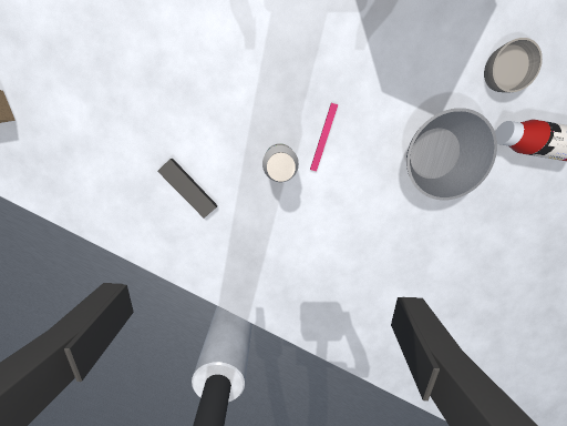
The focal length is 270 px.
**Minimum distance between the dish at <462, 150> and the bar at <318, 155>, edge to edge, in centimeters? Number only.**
10

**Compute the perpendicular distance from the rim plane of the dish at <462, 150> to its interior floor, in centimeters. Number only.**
4

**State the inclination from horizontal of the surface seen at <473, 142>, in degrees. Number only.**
62

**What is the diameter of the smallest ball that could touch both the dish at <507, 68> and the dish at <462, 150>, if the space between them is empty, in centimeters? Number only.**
5

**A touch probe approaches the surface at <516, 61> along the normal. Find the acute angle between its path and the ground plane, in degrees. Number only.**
90

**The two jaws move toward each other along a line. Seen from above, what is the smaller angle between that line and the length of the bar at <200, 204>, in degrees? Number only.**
48

